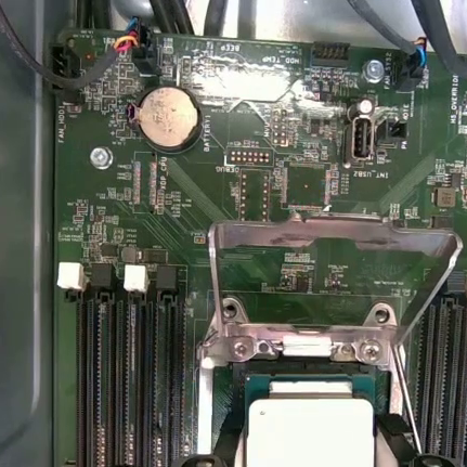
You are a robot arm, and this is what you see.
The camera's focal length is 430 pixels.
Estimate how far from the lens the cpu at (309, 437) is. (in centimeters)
Looks like 14.5 centimeters.
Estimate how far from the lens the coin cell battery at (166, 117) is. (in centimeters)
Looks like 14.5 centimeters.
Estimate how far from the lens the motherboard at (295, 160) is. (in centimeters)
Looks like 15.5 centimeters.
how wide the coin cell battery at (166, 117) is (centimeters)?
Roughly 2.2 centimeters.
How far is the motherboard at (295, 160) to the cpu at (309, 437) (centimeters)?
My estimate is 9.6 centimeters.
